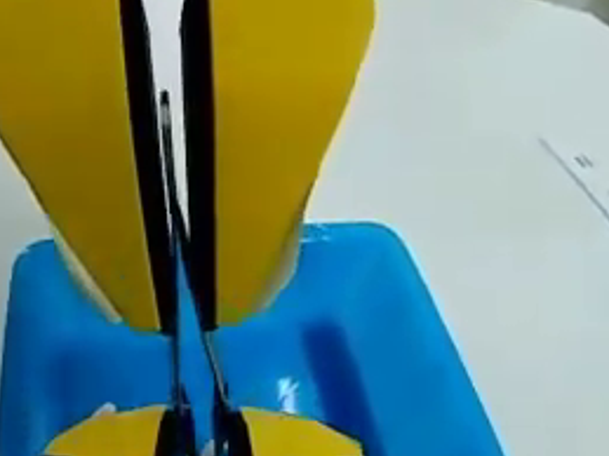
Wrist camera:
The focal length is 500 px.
0.32 meters — is the container at 417,365 closer than that to the camera? Yes or no?
=> Yes.
How far away does the spot at pixel 412,417 sit from the point where this was shot, in metres? Use a full sentence.
=> The spot at pixel 412,417 sits 0.144 meters from the camera.
Depth check: which is nearer the camera, the spot at pixel 454,38 or the spot at pixel 335,247? Use a full sentence.
=> Of the two, the spot at pixel 454,38 and the spot at pixel 335,247, the one nearest the camera is the spot at pixel 335,247.
What's the z-distance of the spot at pixel 405,219 from the camera, in metres? Use a full sentence.
=> In this image, the depth of the spot at pixel 405,219 is roughly 0.256 meters.
How far does the spot at pixel 304,294 lie from the point of view of this shot, in metres? Use a full sentence.
=> In this image, the depth of the spot at pixel 304,294 is roughly 0.177 meters.
I want to know how far the spot at pixel 415,396 is from the camera. (in metres) Use a full sentence.
=> The spot at pixel 415,396 has a depth from the camera of 0.143 meters.
